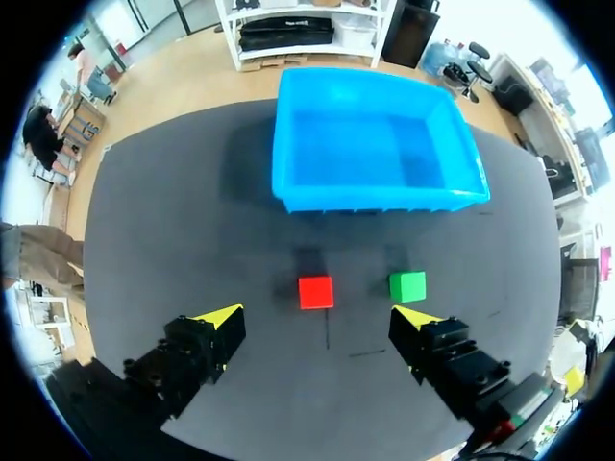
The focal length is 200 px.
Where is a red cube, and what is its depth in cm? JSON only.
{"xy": [314, 288], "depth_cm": 18.0}
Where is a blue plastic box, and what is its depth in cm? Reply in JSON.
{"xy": [366, 139], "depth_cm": 23.6}
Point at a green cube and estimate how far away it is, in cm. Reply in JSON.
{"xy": [406, 285], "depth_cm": 18.2}
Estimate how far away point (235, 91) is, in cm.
110.2
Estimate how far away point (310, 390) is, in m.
0.186
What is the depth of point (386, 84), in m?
0.190
